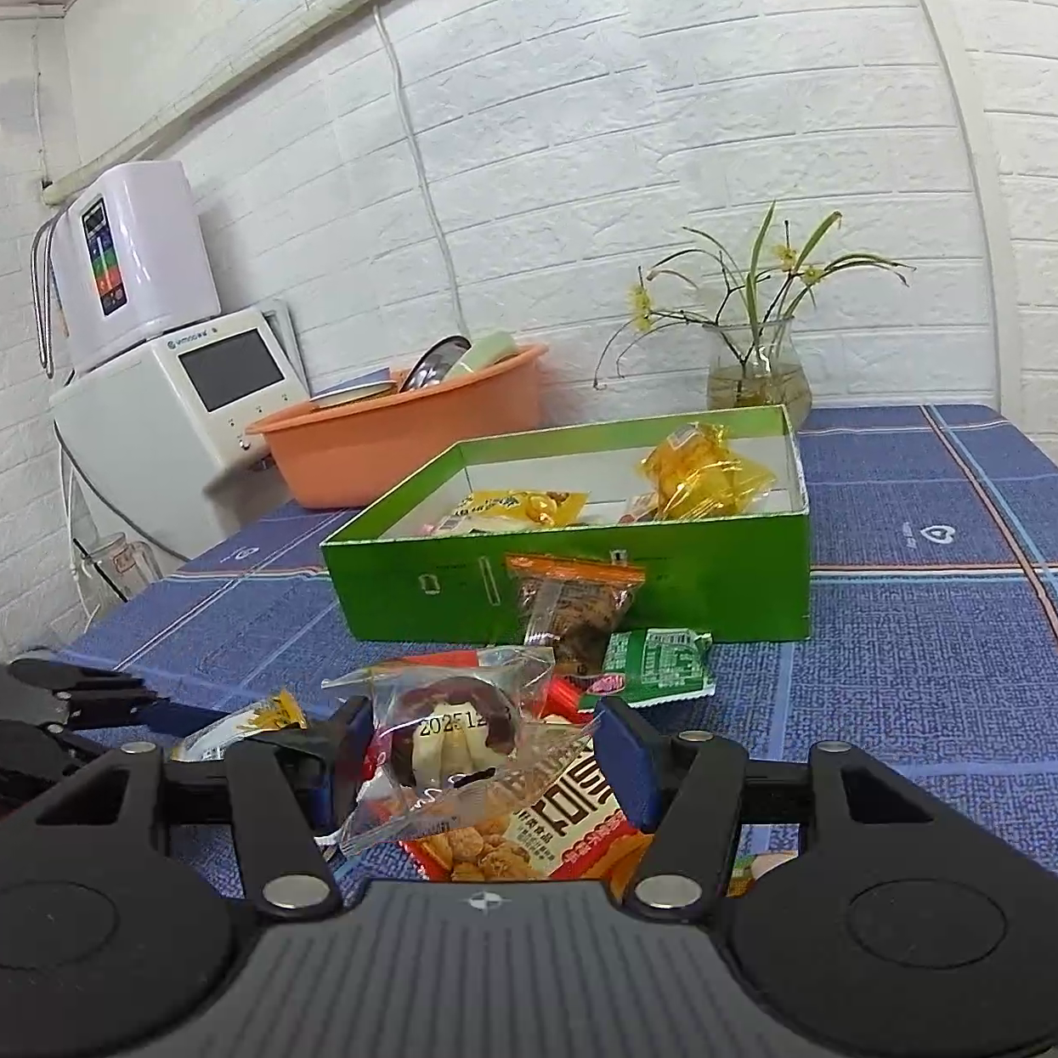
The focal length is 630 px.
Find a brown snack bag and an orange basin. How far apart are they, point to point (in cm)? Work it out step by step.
Brown snack bag: at (568, 617), depth ≈ 28.8 cm
Orange basin: at (400, 432), depth ≈ 59.9 cm
Offset across the image ≈ 19.1 cm
Depth offset = 59.9 - 28.8 = 31.1 cm
Straight-line distance = √(offset across the image² + depth offset²) = √(19.1² + 31.1²) = 36.5 cm
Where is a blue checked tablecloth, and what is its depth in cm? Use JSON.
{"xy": [953, 681], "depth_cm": 22.6}
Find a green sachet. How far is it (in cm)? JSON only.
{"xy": [654, 667], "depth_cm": 25.5}
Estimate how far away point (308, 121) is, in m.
0.743
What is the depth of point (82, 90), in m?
0.858
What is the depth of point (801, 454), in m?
0.528
